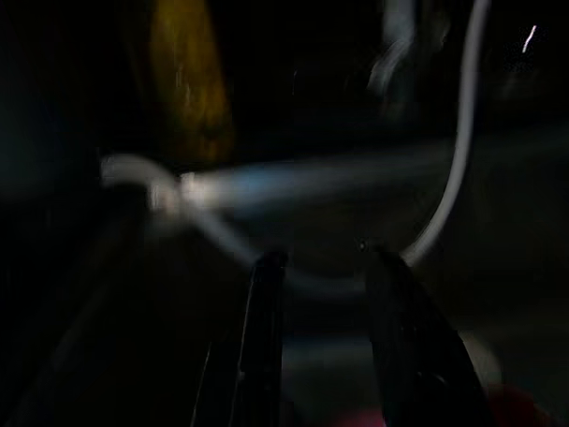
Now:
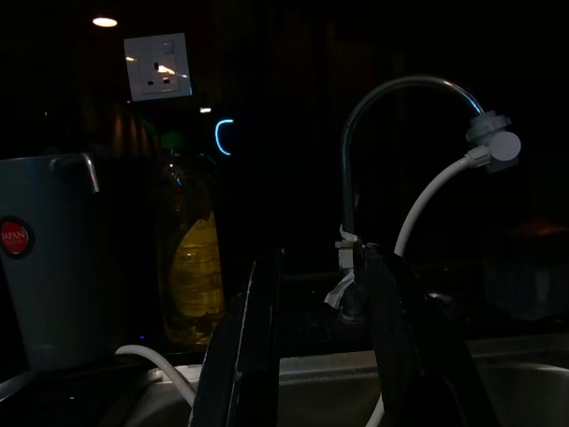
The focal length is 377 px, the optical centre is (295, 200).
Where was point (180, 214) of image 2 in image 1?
out of view
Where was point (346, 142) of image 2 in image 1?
out of view
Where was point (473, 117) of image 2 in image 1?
out of view
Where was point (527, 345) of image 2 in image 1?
out of view
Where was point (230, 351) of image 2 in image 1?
on the gripper
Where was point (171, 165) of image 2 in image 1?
out of view
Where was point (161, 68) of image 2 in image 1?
out of view
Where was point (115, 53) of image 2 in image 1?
out of view
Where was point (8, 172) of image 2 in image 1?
out of view
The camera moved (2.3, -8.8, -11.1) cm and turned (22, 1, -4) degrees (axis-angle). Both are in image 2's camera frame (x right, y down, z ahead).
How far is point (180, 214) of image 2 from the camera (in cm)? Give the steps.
Same point in image 1: out of view, so can't triangulate
Estimated depth ≈ 44.6 cm
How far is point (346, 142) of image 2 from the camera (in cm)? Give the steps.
Same point in image 1: out of view, so can't triangulate
Estimated depth ≈ 43.2 cm
